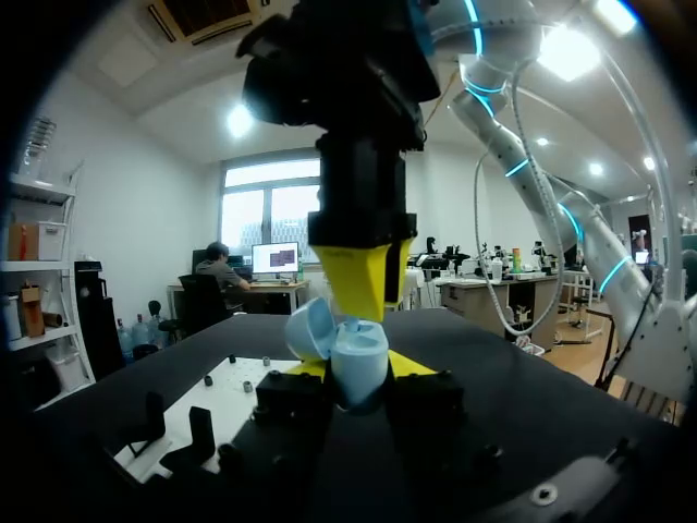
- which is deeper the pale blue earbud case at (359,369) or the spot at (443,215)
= spot at (443,215)
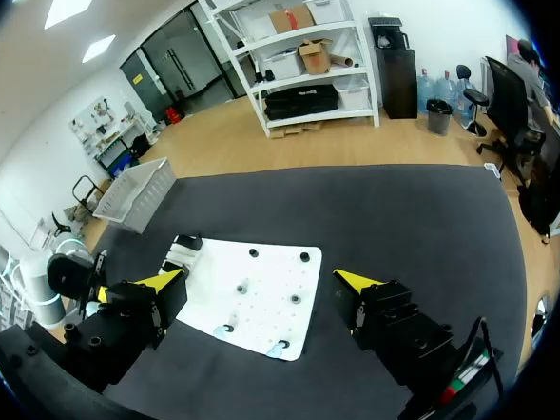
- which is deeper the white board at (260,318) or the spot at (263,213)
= spot at (263,213)
